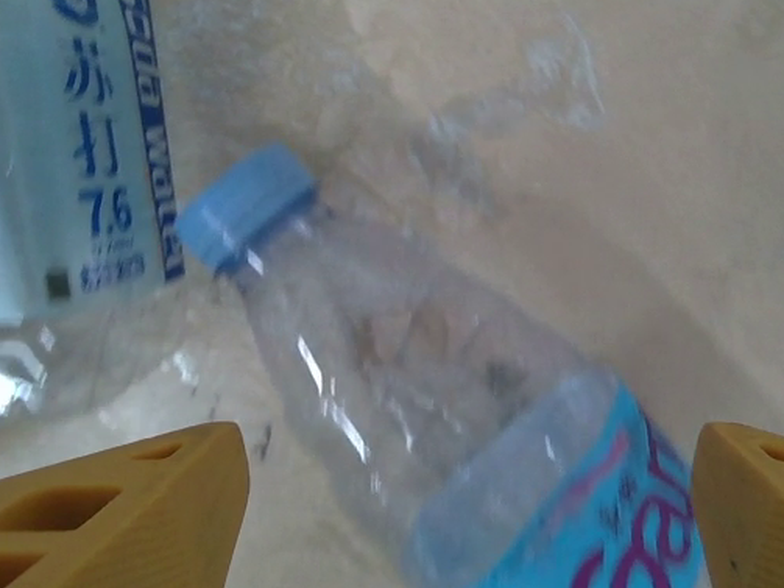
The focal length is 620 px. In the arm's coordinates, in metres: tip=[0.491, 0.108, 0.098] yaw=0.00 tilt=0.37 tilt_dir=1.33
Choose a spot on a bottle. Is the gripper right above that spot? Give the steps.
Bottle: pixel (497, 459)
Where the gripper would land: (445, 318)
Gap right in the picture ~ 0.009 m
Gap up in the picture ~ -0.023 m
Picture right, in the arm's axes = (cos(yaw), sin(yaw)) = (cos(0.00), sin(0.00)) = (1.000, 0.000)
Picture up, in the arm's axes = (-sin(yaw), cos(yaw)) = (0.000, 1.000)
Move = gap right * picture right + gap up * picture up = 0.009 * (1.000, 0.000) + (-0.023) * (0.000, 1.000) = (0.009, -0.023) m
Goal = tip + move = (0.491, 0.108) + (0.009, -0.023) = (0.500, 0.085) m
Distance to move = sqrt(0.009**2 + (-0.023)**2) = 0.025 m
Lined up (within 0.02 m)? 0.025 >= 0.02, so no
